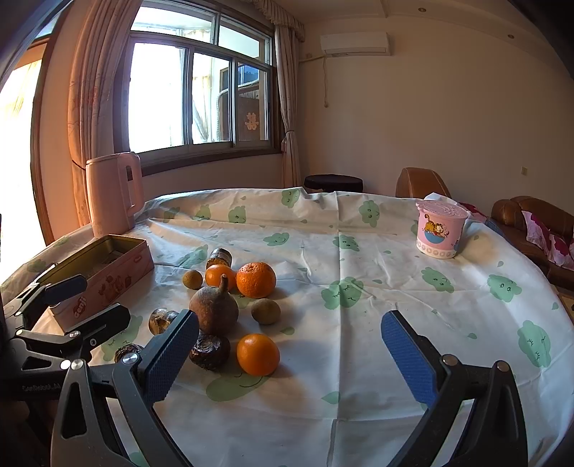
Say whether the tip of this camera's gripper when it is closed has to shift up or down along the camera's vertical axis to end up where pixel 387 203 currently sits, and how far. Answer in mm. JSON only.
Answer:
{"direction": "up", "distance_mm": 133}

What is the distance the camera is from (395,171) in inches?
84.17

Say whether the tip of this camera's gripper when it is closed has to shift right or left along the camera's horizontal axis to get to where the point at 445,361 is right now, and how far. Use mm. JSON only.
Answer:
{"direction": "right", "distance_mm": 58}

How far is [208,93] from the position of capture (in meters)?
1.44

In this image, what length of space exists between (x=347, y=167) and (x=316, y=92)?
1.01 m

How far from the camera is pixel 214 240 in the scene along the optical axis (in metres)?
0.40

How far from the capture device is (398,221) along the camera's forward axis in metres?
0.42

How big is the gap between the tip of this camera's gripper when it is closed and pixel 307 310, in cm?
10.4

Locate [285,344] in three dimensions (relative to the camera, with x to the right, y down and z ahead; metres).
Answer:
(-0.004, 0.089, 0.190)

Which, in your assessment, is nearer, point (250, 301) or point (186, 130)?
point (250, 301)

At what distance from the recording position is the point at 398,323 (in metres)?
0.09

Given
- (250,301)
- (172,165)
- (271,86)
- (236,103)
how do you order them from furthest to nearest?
1. (271,86)
2. (236,103)
3. (172,165)
4. (250,301)

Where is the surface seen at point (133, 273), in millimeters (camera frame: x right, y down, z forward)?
(-233, 38, 268)

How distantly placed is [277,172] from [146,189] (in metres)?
1.51

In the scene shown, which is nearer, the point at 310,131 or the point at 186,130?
the point at 186,130

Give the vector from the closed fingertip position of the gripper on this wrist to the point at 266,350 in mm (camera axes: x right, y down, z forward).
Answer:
(-19, 41, 24)

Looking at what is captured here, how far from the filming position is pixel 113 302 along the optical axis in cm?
22.7

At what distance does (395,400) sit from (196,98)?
196.3 centimetres

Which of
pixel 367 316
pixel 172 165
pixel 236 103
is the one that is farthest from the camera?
pixel 236 103

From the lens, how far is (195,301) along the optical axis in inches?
7.36

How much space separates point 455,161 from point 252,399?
2.63m

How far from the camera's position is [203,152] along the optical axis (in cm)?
151.6

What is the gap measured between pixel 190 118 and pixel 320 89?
64.14 inches

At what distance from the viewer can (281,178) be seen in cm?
244.3

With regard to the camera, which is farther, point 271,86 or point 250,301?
point 271,86

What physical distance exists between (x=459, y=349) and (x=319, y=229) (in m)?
0.34

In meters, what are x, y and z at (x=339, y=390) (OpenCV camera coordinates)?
(0.038, 0.109, 0.139)
